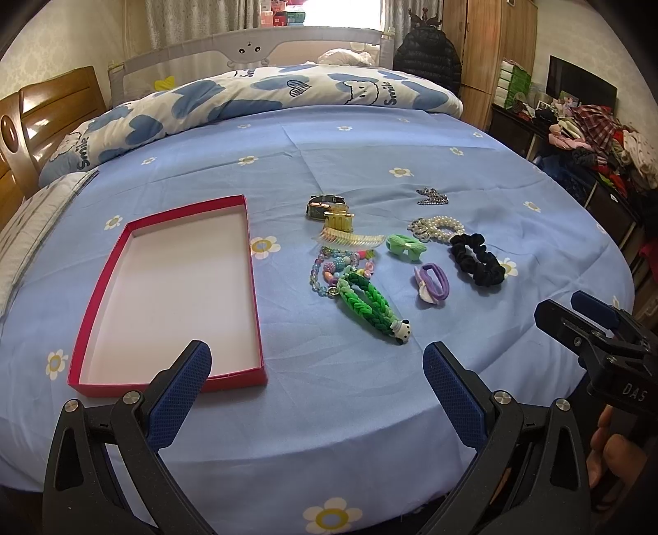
Which sits further from the lens, the watch at pixel (322, 204) or the spot at pixel (412, 91)? Answer in JSON.
Answer:
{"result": "spot at pixel (412, 91)"}
How far is the spot at pixel (364, 384) from me, looking through this camera? Measure in centimeters. Answer in JSON.
Answer:
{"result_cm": 19.1}
depth check: the rolled blue-and-white duvet at pixel (262, 94) beyond the black scrunchie at pixel (476, 259)? Answer in JSON.
Answer:
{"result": true}
Where along the depth axis is the empty red tray at pixel (251, 264), counting from the camera? Measure in centimeters. Answer in JSON.
Answer:
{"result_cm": 27.4}
